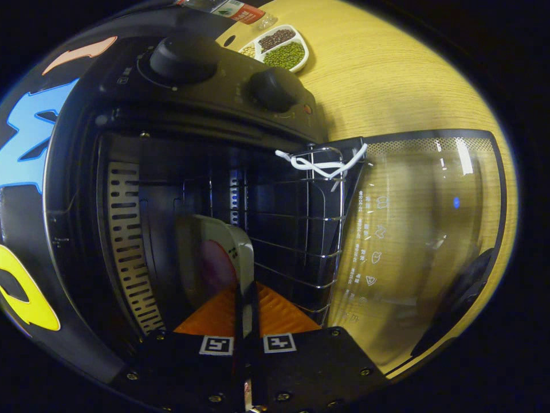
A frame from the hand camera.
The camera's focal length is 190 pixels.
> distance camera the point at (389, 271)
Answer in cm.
I'd estimate 13.1 cm.
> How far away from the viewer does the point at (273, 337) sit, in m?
Somewhere near 0.062 m.
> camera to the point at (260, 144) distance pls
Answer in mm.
The camera is 110 mm from the point at (260, 144).
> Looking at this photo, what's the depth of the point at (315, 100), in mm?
About 165 mm.
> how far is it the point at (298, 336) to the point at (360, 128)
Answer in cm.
Around 17.7 cm.
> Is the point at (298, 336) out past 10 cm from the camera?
nope
